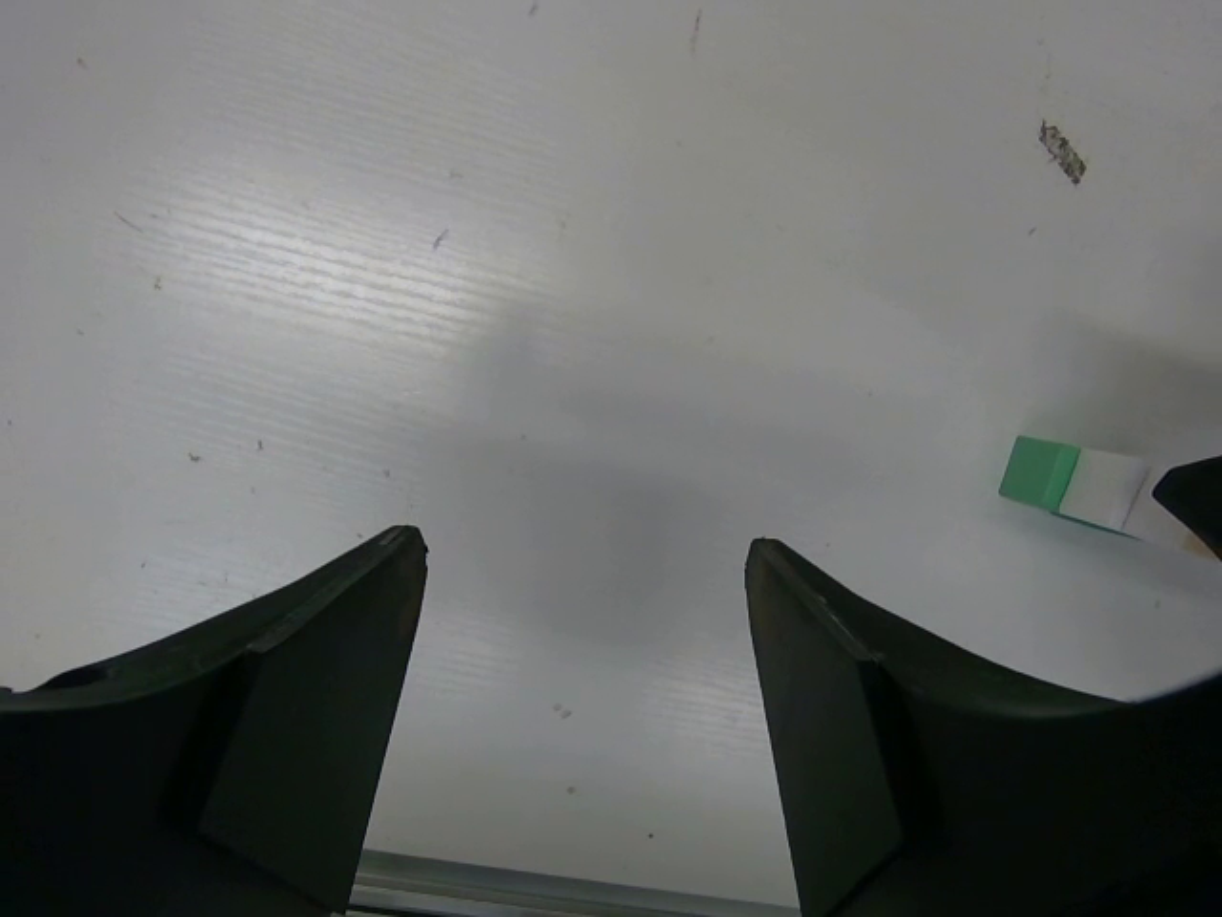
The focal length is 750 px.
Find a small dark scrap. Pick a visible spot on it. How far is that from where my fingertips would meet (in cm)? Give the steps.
Where the fingertips would meet: pixel (580, 549), depth ≈ 14.9 cm
Small dark scrap: pixel (1060, 153), depth ≈ 33.2 cm
Forward = object depth − fingertip depth = 33.2 − 14.9 = 18.3 cm
Right of the fingertips ≈ 20.7 cm
Down from the fingertips ≈ -15.6 cm
Distance = √(forward² + right² + down²) = √(18.3² + 20.7² + (-15.6)²) = 31.7 cm
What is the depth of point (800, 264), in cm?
32.3
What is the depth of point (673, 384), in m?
0.323
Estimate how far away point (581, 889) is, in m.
0.358
